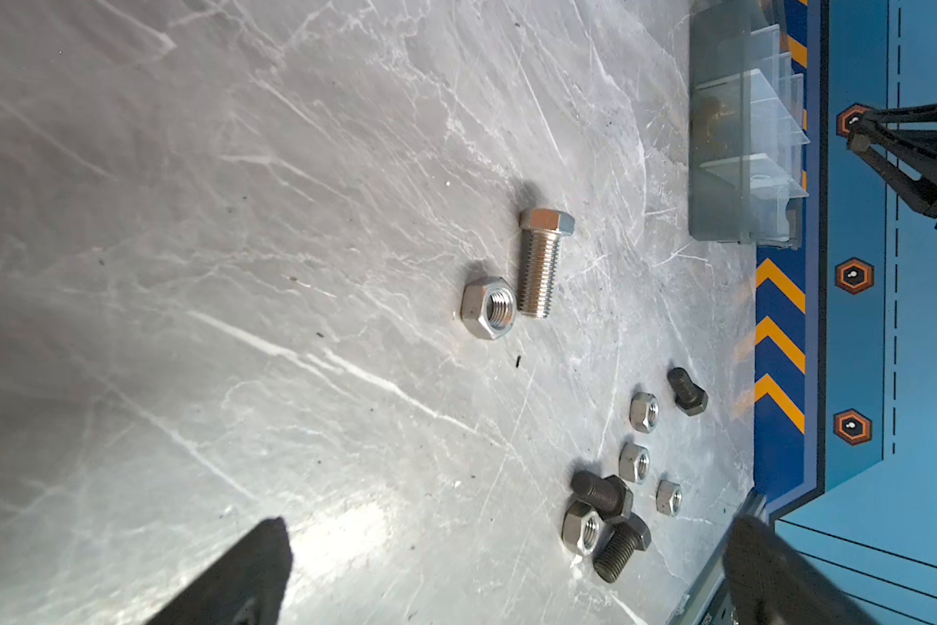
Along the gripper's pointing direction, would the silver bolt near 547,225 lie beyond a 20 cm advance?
nope
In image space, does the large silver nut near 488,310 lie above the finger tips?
yep
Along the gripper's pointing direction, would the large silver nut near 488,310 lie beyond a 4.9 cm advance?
yep
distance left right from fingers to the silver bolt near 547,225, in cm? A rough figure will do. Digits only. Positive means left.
-2
